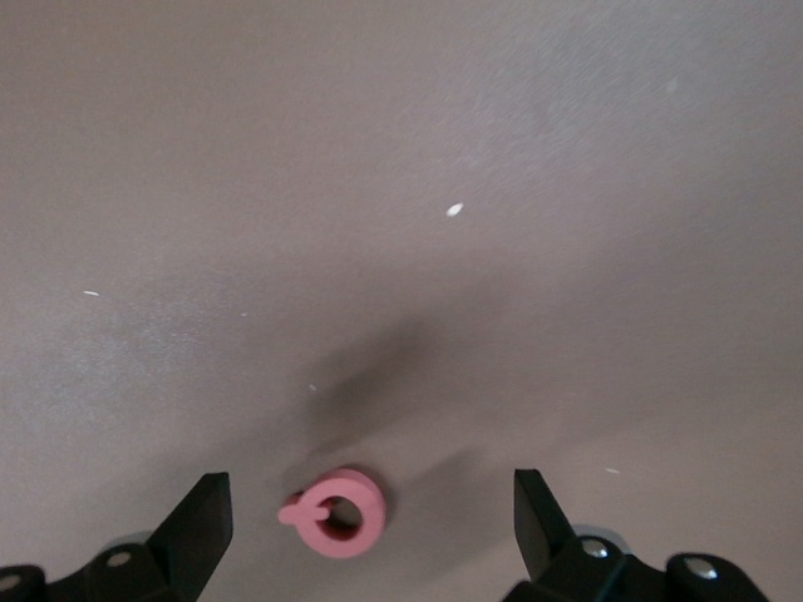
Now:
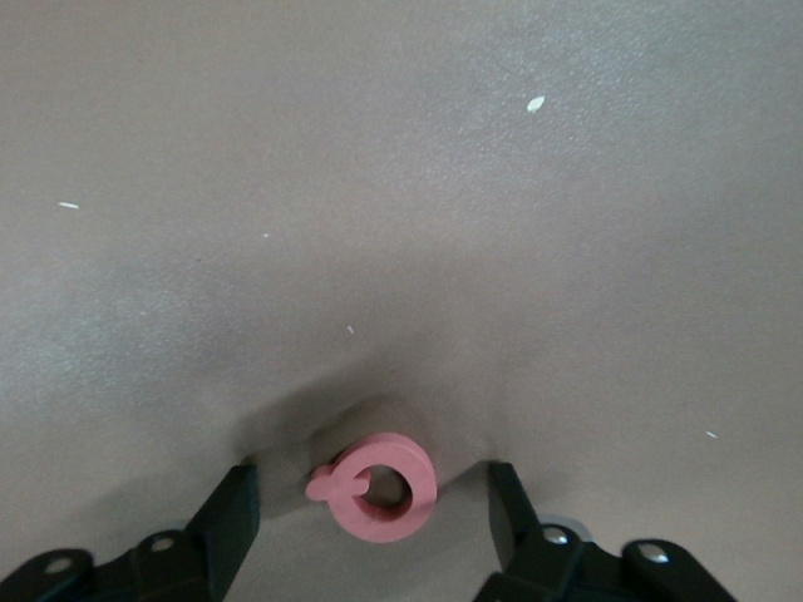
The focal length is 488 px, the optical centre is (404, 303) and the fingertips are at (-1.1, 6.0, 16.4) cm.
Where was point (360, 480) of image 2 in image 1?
[321, 508]
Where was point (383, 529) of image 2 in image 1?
[342, 547]
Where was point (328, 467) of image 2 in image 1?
[295, 496]
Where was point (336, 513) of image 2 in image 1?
[303, 534]
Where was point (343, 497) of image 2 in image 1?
[307, 521]
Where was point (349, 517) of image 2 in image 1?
[313, 537]
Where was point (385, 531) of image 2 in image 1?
[344, 548]
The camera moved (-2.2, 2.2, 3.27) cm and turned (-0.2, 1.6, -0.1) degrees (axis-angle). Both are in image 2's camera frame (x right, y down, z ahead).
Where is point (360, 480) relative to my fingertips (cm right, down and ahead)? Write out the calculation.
Same point in image 1: (321, 508)
Lens distortion: small
With the camera's turn undone = (321, 508) rotated by (0.2, -1.6, 0.1) degrees = (307, 507)
Shift in x = 307 - 360 = -53 px
Pixels from centre = 307 - 404 = -97 px
Depth = (focal length × move right - pixels from centre × move ahead) / shift = (488 × (-2.2) - (-97) × 3.27) / (-53) = (-1073.6 - (-317.19)) / (-53) = -756.41 / (-53) = 14.3 cm
Right of the camera = (x - centre x) × depth / focal length = (360 - 404) × 14.3 / 488 = -1.3 cm
Down from the camera = (y - centre y) × depth / focal length = (480 - 303) × 14.3 / 488 = 5.2 cm
From the fingertips = (right, down, depth) - fingertips = (-1.3, 5.2, 14.3) - (-1.1, 6.0, 16.4) = (-0.2, -0.8, -2.1) cm
Would closing now pinch that exact spot? maybe
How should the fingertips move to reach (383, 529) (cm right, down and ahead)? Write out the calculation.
Same point in image 1: (342, 547)
Lens distortion: small
With the camera's turn undone = (342, 547) rotated by (0.2, -1.6, 0.1) degrees = (328, 546)
Shift in x = 328 - 383 = -55 px
Pixels from centre = 328 - 404 = -76 px
Depth = (focal length × move right - pixels from centre × move ahead) / shift = (488 × (-2.2) - (-76) × 3.27) / (-55) = (-1073.6 - (-248.52)) / (-55) = -825.08 / (-55) = 15.0 cm
Right of the camera = (x - centre x) × depth / focal length = (383 - 404) × 15.0 / 488 = -0.6 cm
Down from the camera = (y - centre y) × depth / focal length = (529 - 303) × 15.0 / 488 = 6.9 cm
From the fingertips = (right, down, depth) - fingertips = (-0.6, 6.9, 15.0) - (-1.1, 6.0, 16.4) = (0.5, 0.9, -1.4) cm
Would closing now pinch that exact spot? yes
